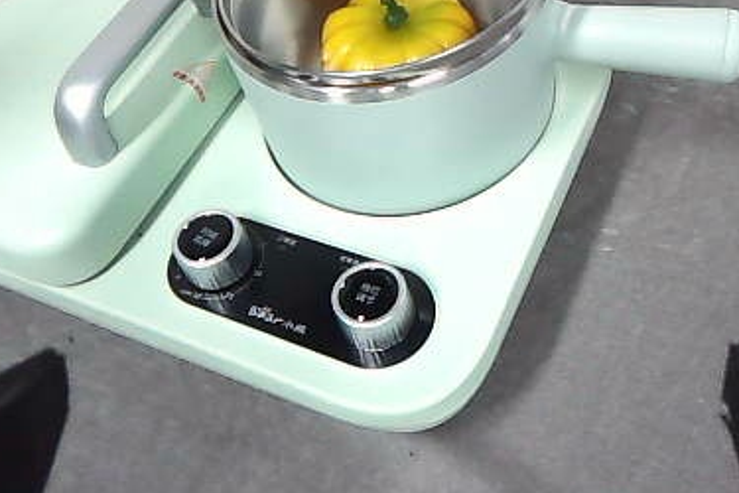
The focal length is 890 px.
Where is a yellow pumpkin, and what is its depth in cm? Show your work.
Location: (403, 22)
Opposite edges: (321, 39), (466, 8)
Size in the image = √((466 - 321)² + (39 - 8)²) = 148 px
Actual size ≈ 7.2 cm
Distance = focal length × actual size / size in the image = 890 × 7.2 / 148 = 43.3 cm
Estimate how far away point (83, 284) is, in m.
0.426
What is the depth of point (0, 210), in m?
0.422
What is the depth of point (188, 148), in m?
0.457
